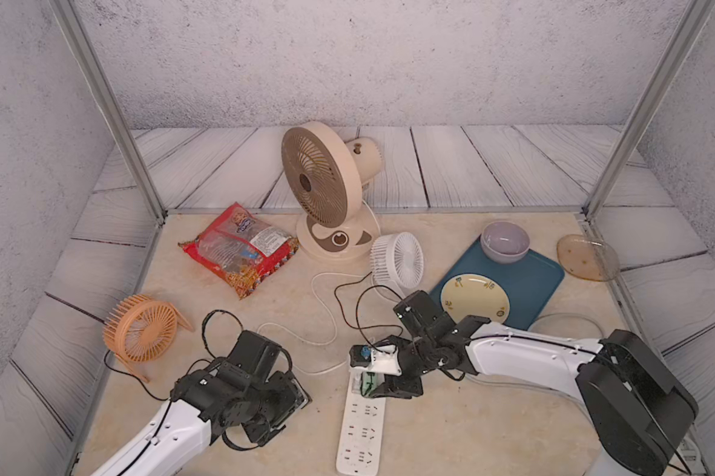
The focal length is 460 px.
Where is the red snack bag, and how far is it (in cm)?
(242, 247), 107.7 cm
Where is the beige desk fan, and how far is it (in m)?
(326, 176), 0.933 m
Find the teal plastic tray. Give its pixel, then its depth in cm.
(531, 281), 107.6 cm
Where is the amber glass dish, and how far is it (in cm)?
(582, 256), 113.8 cm
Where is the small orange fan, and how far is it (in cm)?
(138, 327), 89.0 cm
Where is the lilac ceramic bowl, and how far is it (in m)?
(502, 242), 1.118 m
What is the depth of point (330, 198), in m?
0.96
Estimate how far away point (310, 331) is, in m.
1.01
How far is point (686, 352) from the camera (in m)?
0.93
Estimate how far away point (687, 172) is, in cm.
92.7
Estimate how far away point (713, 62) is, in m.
0.85
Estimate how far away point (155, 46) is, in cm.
93.6
